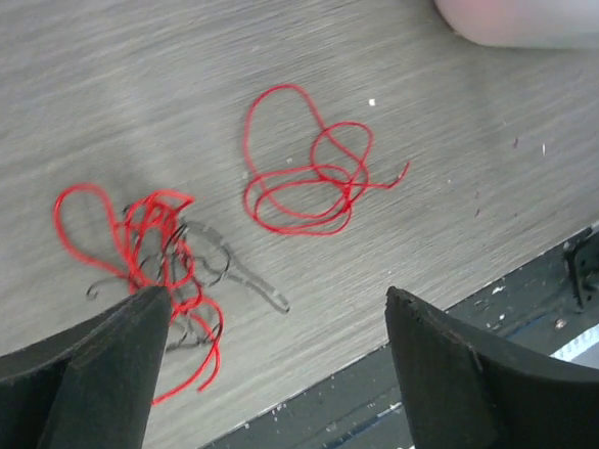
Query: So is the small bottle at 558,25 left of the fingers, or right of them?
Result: right
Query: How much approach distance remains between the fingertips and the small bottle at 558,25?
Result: about 19.2 centimetres
